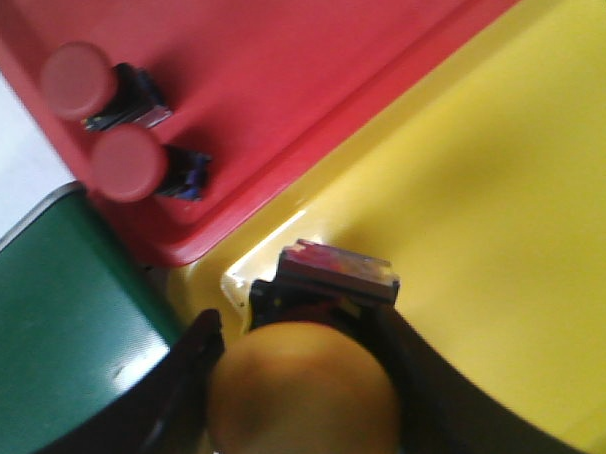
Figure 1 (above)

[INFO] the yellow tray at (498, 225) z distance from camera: 11.6 inches.
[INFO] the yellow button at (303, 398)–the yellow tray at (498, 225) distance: 9.5 inches.
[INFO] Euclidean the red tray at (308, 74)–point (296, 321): 8.8 inches.
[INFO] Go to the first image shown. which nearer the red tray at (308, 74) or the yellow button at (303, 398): The yellow button.
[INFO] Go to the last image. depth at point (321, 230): 12.1 inches.
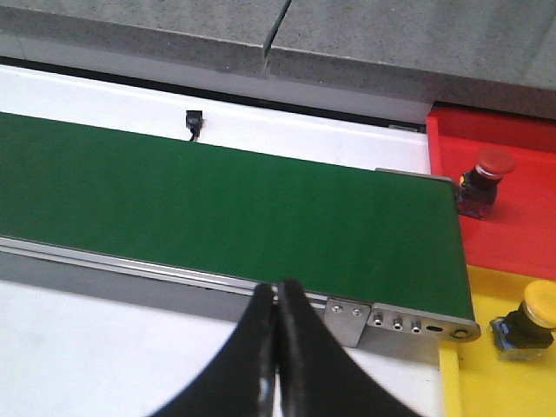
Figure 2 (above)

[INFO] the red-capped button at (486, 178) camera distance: 17.2 inches.
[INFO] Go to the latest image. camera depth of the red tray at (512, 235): 18.2 inches.
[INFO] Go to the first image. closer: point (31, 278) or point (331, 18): Point (31, 278).
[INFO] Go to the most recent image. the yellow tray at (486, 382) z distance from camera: 14.0 inches.
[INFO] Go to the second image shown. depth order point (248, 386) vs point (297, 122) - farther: Point (297, 122).
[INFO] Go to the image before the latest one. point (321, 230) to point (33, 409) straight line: 7.3 inches.
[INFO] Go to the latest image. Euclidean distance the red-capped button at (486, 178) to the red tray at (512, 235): 3.0 inches.
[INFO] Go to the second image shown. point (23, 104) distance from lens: 22.7 inches.
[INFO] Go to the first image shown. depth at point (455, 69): 11.2 inches.
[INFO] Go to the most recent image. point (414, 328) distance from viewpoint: 12.6 inches.
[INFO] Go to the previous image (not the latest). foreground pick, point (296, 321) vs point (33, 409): Point (296, 321).
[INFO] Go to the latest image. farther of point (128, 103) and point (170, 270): Point (128, 103).
